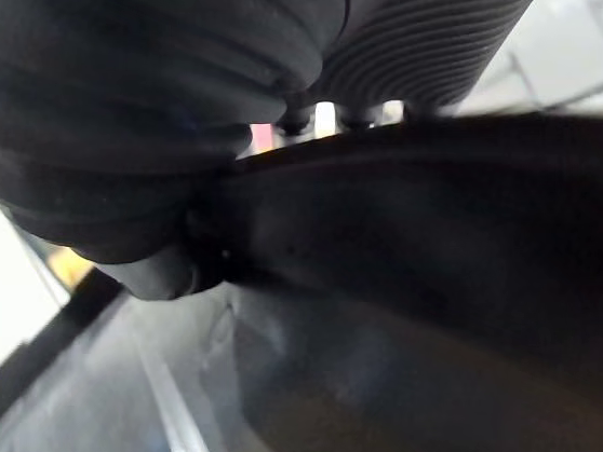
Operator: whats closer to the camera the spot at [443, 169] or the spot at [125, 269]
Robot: the spot at [443, 169]
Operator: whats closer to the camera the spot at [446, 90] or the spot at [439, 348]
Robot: the spot at [439, 348]
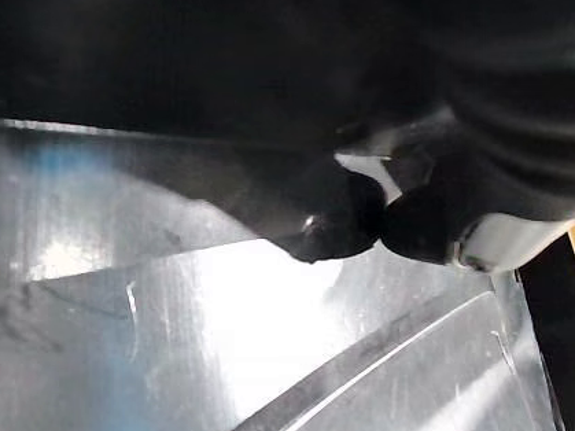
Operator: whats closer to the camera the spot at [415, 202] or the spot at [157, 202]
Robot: the spot at [157, 202]
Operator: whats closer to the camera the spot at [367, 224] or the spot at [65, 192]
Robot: the spot at [65, 192]
